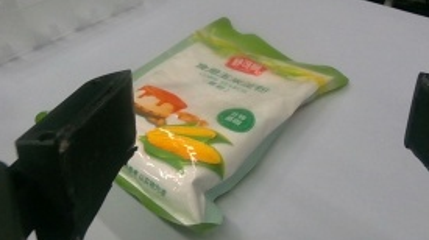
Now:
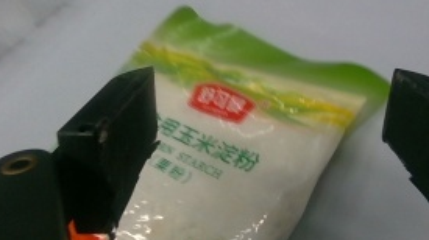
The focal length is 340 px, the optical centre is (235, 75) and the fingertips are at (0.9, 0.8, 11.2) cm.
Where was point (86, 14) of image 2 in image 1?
[149, 15]
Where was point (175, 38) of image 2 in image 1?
[217, 33]
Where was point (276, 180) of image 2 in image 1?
[277, 98]
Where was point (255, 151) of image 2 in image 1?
[266, 87]
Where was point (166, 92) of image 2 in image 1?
[211, 58]
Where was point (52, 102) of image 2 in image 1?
[124, 56]
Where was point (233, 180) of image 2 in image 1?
[253, 94]
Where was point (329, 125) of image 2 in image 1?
[311, 81]
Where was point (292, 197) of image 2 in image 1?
[284, 106]
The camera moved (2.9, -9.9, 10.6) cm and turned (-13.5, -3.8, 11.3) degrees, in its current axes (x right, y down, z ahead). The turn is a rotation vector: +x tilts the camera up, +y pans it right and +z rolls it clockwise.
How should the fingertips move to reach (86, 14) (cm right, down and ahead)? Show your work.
In image 1: (149, 15)
Lens distortion: small
Without the rotation = (149, 15) rotated by (13.5, 3.8, -11.3) degrees = (149, -53)
Disparity in y = -53 - 14 = -67 px
Pixels from centre = -53 - 75 = -128 px
Depth = (focal length * move down - pixels from centre * move ahead) / disparity = (340 * (-9.9) - (-128) * 10.6) / (-67) = (-3366 - (-1356.8)) / (-67) = -2009.2 / (-67) = 30.0 cm
Right of the camera: about -13.3 cm
Down from the camera: about -5.4 cm
Offset = (right, down, depth) - fingertips = (-13.3, -5.4, 30.0) - (0.9, 0.8, 11.2) = (-14.2, -6.2, 18.8) cm
Would the fingertips close on that exact spot? no
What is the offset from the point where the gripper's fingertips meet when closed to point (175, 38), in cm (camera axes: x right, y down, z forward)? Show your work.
In image 1: (217, 33)
Lens distortion: small
Without the rotation = (217, 33) rotated by (13.5, 3.8, -11.3) degrees = (223, -49)
Disparity in y = -49 - 38 = -87 px
Pixels from centre = -49 - 75 = -124 px
Depth = (focal length * move down - pixels from centre * move ahead) / disparity = (340 * (-9.9) - (-124) * 10.6) / (-87) = (-3366 - (-1314.4)) / (-87) = -2051.6 / (-87) = 23.6 cm
Right of the camera = (x - centre x) * depth / focal length = (175 - 235) * 23.6 / 340 = -4.2 cm
Down from the camera = (y - centre y) * depth / focal length = (38 - 75) * 23.6 / 340 = -2.6 cm
Offset = (right, down, depth) - fingertips = (-4.2, -2.6, 23.6) - (0.9, 0.8, 11.2) = (-5.1, -3.4, 12.4) cm
Would the fingertips close on that exact spot? no
